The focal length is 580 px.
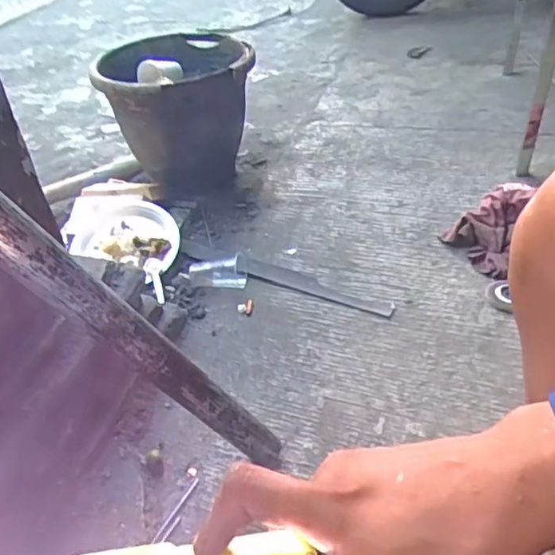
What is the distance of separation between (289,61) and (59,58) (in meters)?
0.95

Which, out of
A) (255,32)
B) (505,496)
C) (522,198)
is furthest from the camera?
(255,32)

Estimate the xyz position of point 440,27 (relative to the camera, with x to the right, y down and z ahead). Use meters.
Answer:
(0.553, -0.848, 1.973)

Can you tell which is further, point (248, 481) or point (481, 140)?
point (481, 140)

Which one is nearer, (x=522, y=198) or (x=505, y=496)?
(x=505, y=496)

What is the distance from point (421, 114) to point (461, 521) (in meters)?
1.45

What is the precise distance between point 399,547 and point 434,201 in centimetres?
107.7

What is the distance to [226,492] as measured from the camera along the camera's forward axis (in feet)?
0.85

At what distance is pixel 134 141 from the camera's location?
4.298ft

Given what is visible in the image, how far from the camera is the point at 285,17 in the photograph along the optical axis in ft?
7.90

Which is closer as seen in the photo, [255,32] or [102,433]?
[102,433]

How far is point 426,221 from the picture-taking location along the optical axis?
1.20 metres

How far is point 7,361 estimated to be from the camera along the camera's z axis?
753 millimetres

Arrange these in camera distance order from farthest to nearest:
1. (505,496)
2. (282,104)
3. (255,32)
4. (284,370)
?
(255,32), (282,104), (284,370), (505,496)

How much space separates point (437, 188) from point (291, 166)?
1.187ft

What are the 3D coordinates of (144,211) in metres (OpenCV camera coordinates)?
(-0.274, -0.137, 1.199)

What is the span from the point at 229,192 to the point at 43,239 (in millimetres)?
928

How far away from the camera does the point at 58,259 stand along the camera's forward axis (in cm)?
50.2

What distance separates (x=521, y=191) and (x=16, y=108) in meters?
1.68

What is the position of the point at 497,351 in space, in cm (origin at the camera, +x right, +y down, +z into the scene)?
(34.5, 11.7, 91.4)

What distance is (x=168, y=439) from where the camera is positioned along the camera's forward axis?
859mm

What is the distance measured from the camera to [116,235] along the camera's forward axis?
1.19 meters

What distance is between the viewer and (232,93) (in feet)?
4.15
